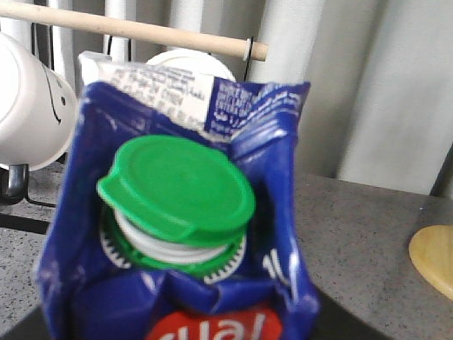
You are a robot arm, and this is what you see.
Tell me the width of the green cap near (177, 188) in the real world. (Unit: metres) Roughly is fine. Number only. 0.03
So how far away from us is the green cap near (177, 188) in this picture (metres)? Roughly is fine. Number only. 0.08
